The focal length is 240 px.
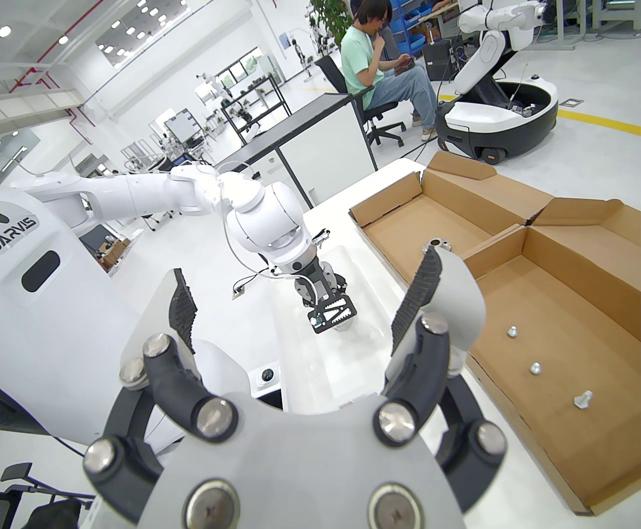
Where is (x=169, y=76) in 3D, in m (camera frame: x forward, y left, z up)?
(4.751, 2.812, 3.647)

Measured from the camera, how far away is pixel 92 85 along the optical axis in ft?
15.15

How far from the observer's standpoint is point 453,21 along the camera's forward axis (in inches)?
107.94

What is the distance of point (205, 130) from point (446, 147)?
4579mm

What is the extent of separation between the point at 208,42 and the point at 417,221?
6.15m

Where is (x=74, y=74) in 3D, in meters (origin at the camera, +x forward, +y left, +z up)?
(4.437, 4.647, 3.627)

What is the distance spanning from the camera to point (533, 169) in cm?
138.7

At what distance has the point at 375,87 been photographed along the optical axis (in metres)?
2.02

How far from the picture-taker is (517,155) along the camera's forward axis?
148.5cm

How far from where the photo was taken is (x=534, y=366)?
30.3cm

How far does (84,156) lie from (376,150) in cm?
623.0

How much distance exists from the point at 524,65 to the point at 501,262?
11.105ft

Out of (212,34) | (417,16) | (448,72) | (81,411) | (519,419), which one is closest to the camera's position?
(519,419)

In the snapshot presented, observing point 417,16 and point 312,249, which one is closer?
point 312,249

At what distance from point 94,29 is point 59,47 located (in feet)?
2.41

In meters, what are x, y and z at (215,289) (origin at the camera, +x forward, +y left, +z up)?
(2.187, 0.840, -0.306)

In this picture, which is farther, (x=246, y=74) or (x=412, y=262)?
(x=246, y=74)

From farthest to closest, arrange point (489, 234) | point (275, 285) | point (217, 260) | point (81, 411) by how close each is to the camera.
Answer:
point (217, 260) > point (275, 285) > point (489, 234) > point (81, 411)

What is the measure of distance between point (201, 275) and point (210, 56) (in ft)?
15.85

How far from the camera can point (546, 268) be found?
1.245 ft

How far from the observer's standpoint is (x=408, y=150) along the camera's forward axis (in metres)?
2.17

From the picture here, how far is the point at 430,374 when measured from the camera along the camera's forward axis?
0.07 m

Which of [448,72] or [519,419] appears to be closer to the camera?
[519,419]
